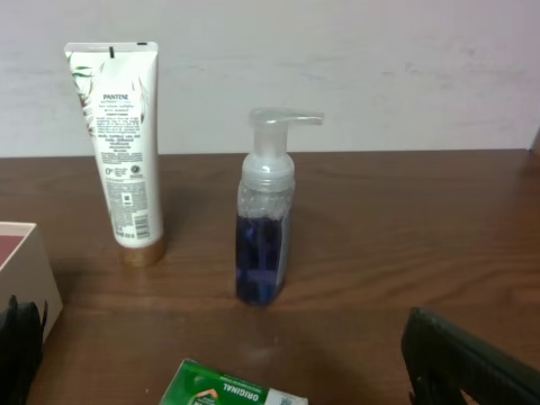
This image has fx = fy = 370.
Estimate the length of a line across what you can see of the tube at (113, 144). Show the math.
Real size ~ 20.4 cm
Edges: (110, 42), (118, 256)
Size in pixels = sqrt((118 - 110)**2 + (256 - 42)**2) = 214 px
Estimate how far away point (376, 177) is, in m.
0.542
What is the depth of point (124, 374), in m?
0.270
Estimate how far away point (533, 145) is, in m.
0.618
